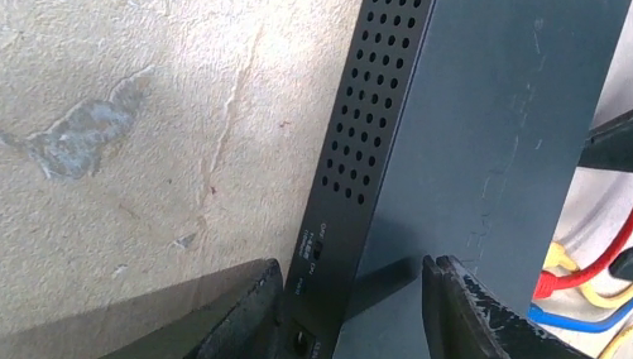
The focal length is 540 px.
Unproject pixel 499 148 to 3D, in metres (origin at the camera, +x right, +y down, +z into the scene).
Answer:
(0.055, -0.009, 0.157)

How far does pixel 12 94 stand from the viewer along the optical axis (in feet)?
0.34

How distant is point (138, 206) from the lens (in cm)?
12.4

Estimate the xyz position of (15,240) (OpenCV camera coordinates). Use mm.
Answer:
(-57, 12, 112)

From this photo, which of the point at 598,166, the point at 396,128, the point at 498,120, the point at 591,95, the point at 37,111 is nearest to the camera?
the point at 37,111

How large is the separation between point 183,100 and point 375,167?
4.7 cm

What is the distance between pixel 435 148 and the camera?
0.14 meters

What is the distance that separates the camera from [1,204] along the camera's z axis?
10.8 centimetres

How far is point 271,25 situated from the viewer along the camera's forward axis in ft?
0.42

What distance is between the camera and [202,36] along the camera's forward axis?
0.396 feet

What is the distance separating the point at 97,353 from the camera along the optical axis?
129 mm

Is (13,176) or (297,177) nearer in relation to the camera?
(13,176)

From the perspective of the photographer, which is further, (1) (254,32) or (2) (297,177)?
(2) (297,177)

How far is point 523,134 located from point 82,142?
121mm

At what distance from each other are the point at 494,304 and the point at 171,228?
0.243ft

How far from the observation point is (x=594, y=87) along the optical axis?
0.593 feet

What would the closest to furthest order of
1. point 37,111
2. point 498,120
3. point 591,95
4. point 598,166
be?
1. point 37,111
2. point 498,120
3. point 591,95
4. point 598,166

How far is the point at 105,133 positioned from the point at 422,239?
0.08 m

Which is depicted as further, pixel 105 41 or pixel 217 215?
pixel 217 215

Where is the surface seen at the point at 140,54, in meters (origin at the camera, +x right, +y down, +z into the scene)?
(-0.035, -0.025, 0.115)

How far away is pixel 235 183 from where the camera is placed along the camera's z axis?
13.7 centimetres

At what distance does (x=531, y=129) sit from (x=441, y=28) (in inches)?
2.15

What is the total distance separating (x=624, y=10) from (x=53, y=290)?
0.19 meters
